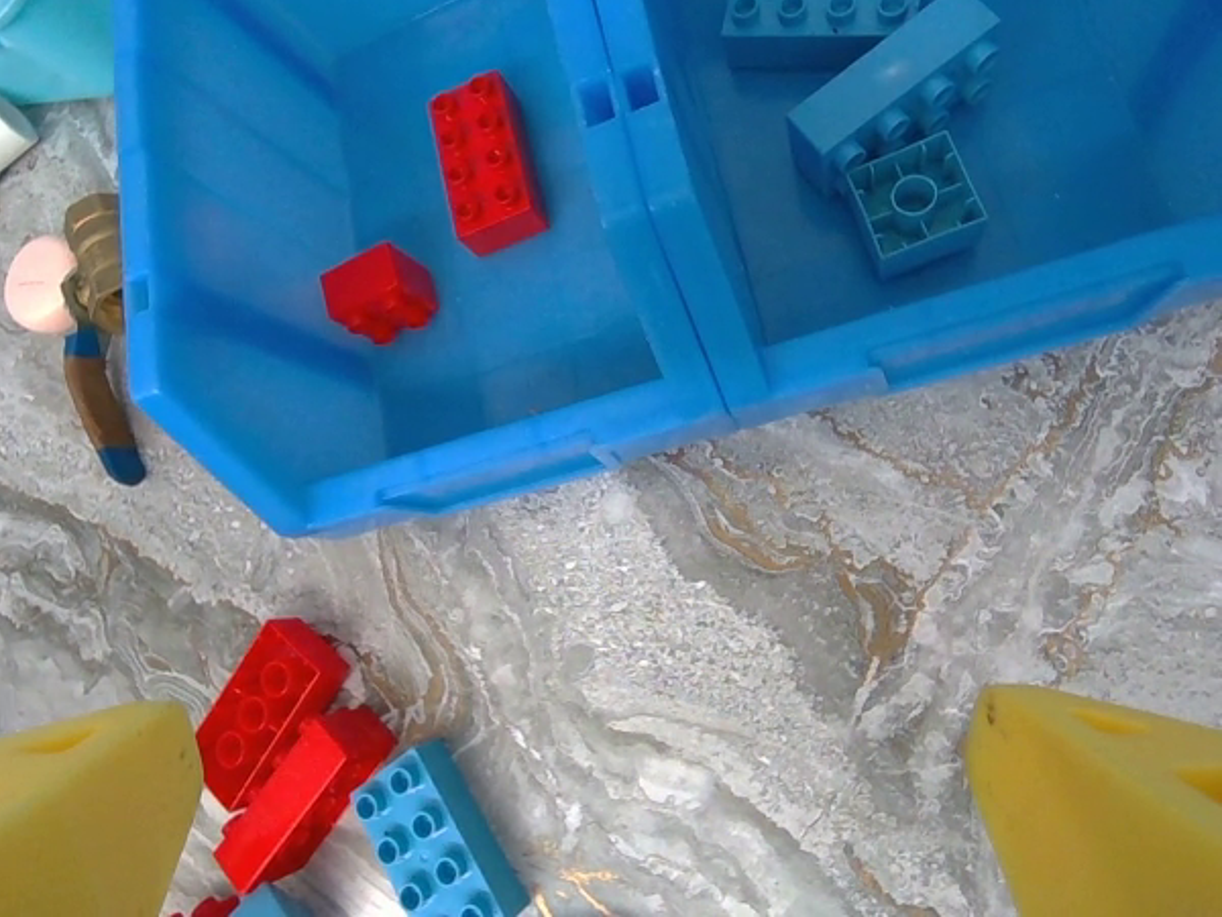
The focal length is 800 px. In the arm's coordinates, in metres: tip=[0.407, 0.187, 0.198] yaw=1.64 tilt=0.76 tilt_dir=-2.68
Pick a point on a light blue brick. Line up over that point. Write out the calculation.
Light blue brick: pixel (899, 92)
Where the gripper would land: (769, 664)
Offset right in the image ≈ 0.057 m
Offset up in the image ≈ 0.167 m
Image right, in the arm's axes = (cos(yaw), sin(yaw)) = (cos(1.64), sin(1.64)) = (-0.069, 0.998)
Image up, in the arm's axes = (-sin(yaw), cos(yaw)) = (-0.998, -0.069)
Move = offset right × image right + offset up × image up = 0.057 × (-0.069, 0.998) + 0.167 × (-0.998, -0.069) = (-0.171, 0.045) m
Target = tip + move = (0.407, 0.187) + (-0.171, 0.045) = (0.236, 0.232) m
Distance to move = √((-0.171)² + 0.045²) = 0.177 m
Lined up before moving (within 0.02 m)? 0.177 ≥ 0.02, so no
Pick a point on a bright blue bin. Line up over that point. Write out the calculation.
Bright blue bin: pixel (282, 66)
Where the gripper would land: (769, 664)
Offset right in the image ≈ -0.170 m
Offset up in the image ≈ 0.236 m
Image right, in the arm's axes = (cos(yaw), sin(yaw)) = (cos(1.64), sin(1.64)) = (-0.069, 0.998)
Image up, in the arm's axes = (-sin(yaw), cos(yaw)) = (-0.998, -0.069)
Move = offset right × image right + offset up × image up = -0.170 × (-0.069, 0.998) + 0.236 × (-0.998, -0.069) = (-0.224, -0.186) m
Target = tip + move = (0.407, 0.187) + (-0.224, -0.186) = (0.183, 0.001) m
Distance to move = √((-0.224)² + (-0.186)²) = 0.291 m
Lined up before moving (within 0.02 m)? 0.291 ≥ 0.02, so no
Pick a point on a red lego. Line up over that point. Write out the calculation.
Red lego: pixel (485, 162)
Where the gripper would land: (769, 664)
Offset right in the image ≈ -0.087 m
Offset up in the image ≈ 0.182 m
Image right, in the arm's axes = (cos(yaw), sin(yaw)) = (cos(1.64), sin(1.64)) = (-0.069, 0.998)
Image up, in the arm's axes = (-sin(yaw), cos(yaw)) = (-0.998, -0.069)
Move = offset right × image right + offset up × image up = -0.087 × (-0.069, 0.998) + 0.182 × (-0.998, -0.069) = (-0.176, -0.099) m
Target = tip + move = (0.407, 0.187) + (-0.176, -0.099) = (0.231, 0.088) m
Distance to move = √((-0.176)² + (-0.099)²) = 0.202 m
Lined up before moving (within 0.02 m)? 0.202 ≥ 0.02, so no
